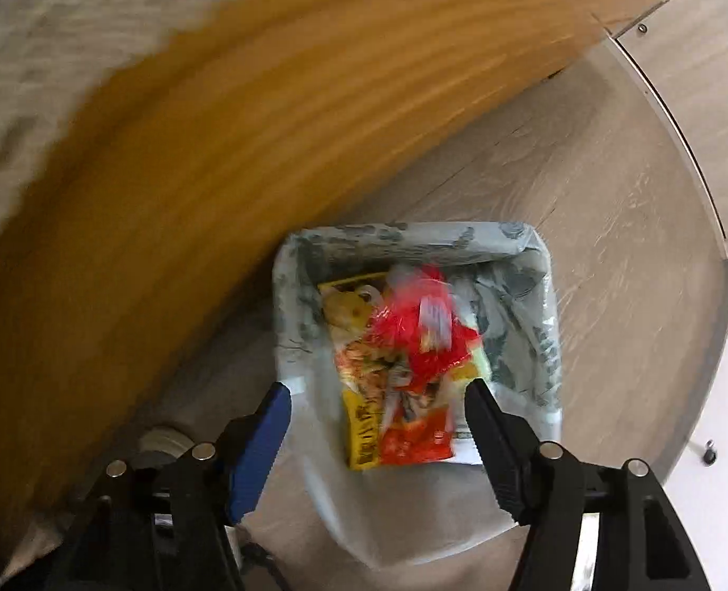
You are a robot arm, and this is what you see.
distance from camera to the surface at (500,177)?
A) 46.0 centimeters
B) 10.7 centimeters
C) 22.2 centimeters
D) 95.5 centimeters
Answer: A
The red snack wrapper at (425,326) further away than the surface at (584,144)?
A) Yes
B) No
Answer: B
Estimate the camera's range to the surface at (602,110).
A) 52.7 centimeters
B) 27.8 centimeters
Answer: A
